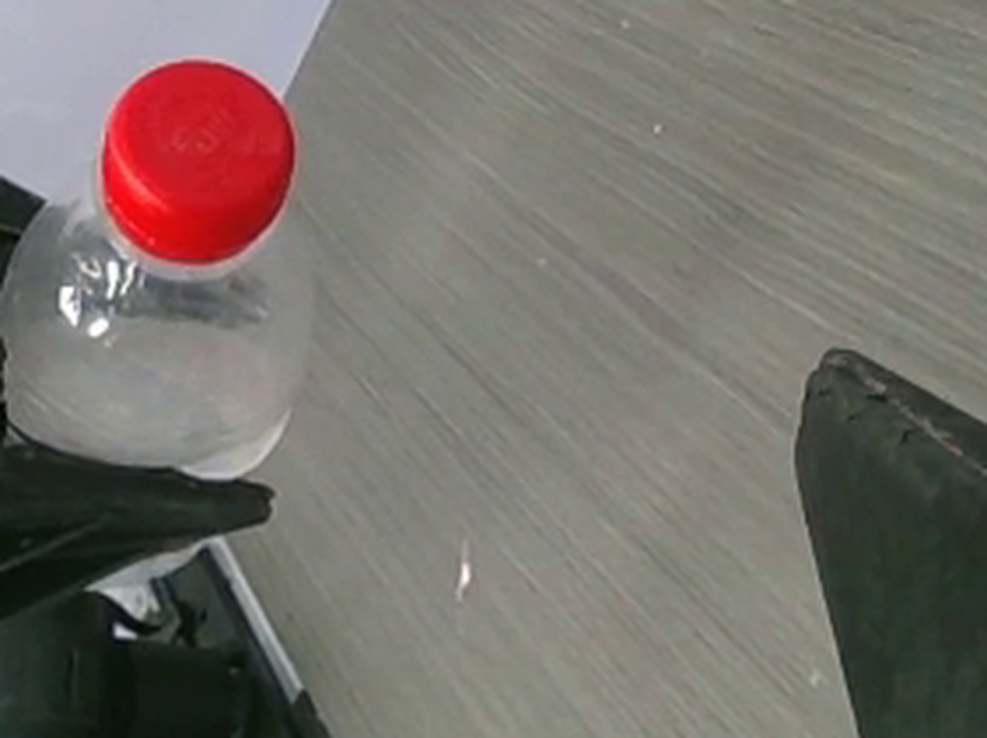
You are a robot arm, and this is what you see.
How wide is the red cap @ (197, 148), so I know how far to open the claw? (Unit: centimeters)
3.1 centimeters.
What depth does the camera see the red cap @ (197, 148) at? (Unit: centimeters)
22.4 centimeters.
